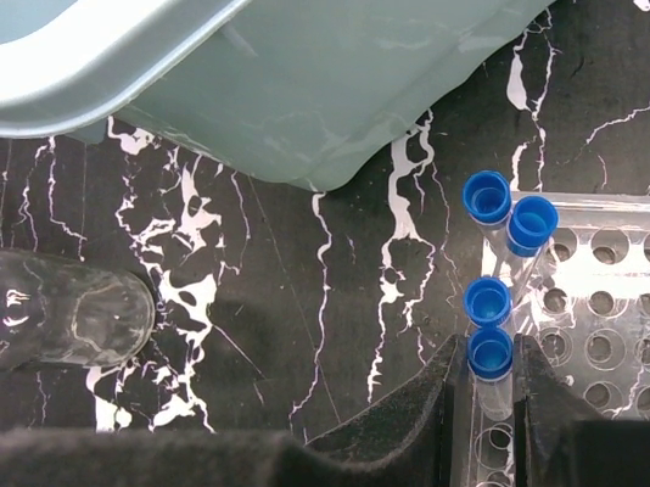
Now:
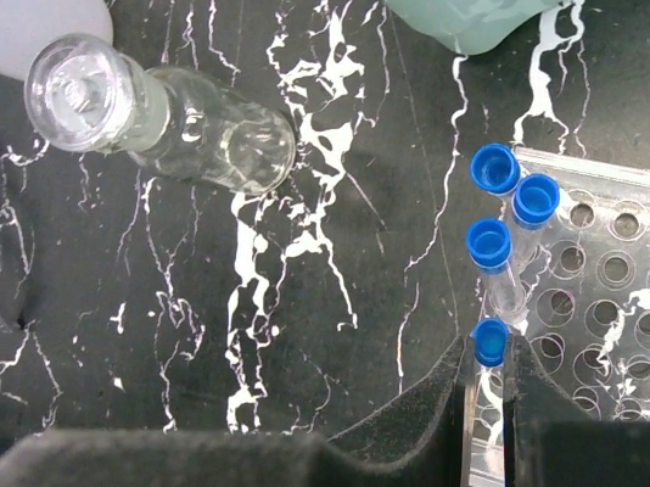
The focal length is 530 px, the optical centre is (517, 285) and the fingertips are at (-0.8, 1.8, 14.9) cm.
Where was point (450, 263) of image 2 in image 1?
[337, 401]
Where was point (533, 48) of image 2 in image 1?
[388, 175]
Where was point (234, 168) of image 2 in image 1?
[86, 341]
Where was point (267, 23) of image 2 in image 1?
[113, 187]
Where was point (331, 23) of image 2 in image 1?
[183, 179]
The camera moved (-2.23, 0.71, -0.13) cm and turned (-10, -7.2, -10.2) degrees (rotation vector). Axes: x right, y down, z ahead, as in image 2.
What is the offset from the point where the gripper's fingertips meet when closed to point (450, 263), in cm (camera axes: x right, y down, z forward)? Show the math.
Same point in image 1: (337, 401)
Lens distortion: small
Corrected for the turn = (337, 401) rotated by (10, 7.2, 10.2) degrees = (402, 279)
Parallax in x = 402 - 450 = -48 px
Pixels from centre = 402 - 517 = -115 px
Depth = (focal length × move right - pixels from centre × move ahead) / parallax = (530 × (-2.23) - (-115) × (-0.13)) / (-48) = (-1181.9 - 14.95) / (-48) = -1196.85 / (-48) = 24.9 cm
Right of the camera = (x - centre x) × depth / focal length = (450 - 517) × 24.9 / 530 = -3.1 cm
Down from the camera = (y - centre y) × depth / focal length = (263 - 285) × 24.9 / 530 = -1.0 cm
From the fingertips = (right, down, depth) - fingertips = (-3.1, -1.0, 24.9) - (-0.8, 1.8, 14.9) = (-2.3, -2.8, 10.0) cm
Between the fingers? no
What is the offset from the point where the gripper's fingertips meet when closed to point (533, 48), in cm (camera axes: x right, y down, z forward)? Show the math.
Same point in image 1: (388, 175)
Lens distortion: small
Corrected for the turn = (388, 175) rotated by (10, 7.2, 10.2) degrees = (482, 61)
Parallax in x = 482 - 533 = -51 px
Pixels from centre = 482 - 517 = -35 px
Depth = (focal length × move right - pixels from centre × move ahead) / parallax = (530 × (-2.23) - (-35) × (-0.13)) / (-51) = (-1181.9 - 4.55) / (-51) = -1186.45 / (-51) = 23.3 cm
Right of the camera = (x - centre x) × depth / focal length = (533 - 517) × 23.3 / 530 = 0.7 cm
Down from the camera = (y - centre y) × depth / focal length = (48 - 285) × 23.3 / 530 = -10.4 cm
From the fingertips = (right, down, depth) - fingertips = (0.7, -10.4, 23.3) - (-0.8, 1.8, 14.9) = (1.5, -12.2, 8.4) cm
Between the fingers? no
